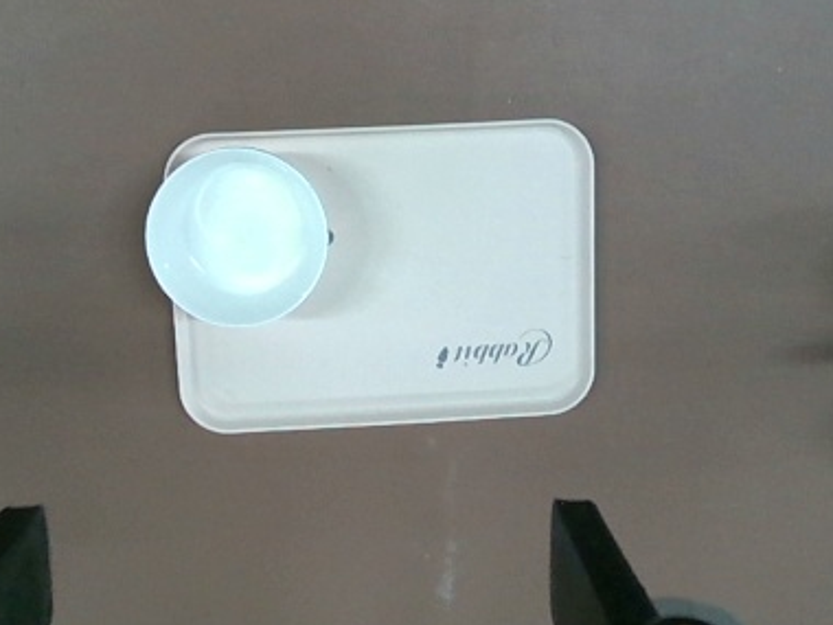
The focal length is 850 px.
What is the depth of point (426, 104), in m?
0.607
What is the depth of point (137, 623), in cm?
64.9
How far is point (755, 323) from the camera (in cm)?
64.0
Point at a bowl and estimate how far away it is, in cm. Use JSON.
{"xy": [235, 222], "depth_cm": 59.2}
